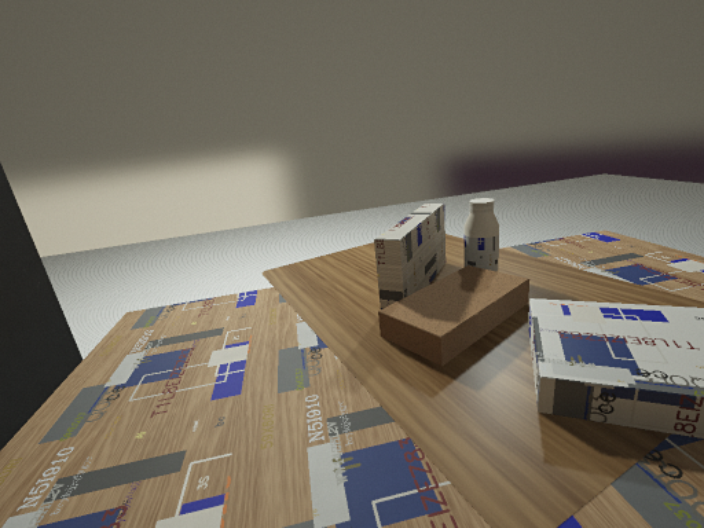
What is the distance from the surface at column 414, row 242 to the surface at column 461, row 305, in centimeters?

10.1

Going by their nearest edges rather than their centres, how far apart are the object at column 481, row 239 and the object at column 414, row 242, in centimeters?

3.9

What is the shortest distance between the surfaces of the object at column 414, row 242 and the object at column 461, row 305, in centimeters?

0.6

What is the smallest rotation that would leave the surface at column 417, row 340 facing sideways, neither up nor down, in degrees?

0

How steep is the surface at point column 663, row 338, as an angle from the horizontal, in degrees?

0

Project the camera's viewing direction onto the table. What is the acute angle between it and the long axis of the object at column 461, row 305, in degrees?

52

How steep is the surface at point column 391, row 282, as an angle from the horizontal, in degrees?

90

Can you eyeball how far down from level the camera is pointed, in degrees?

19

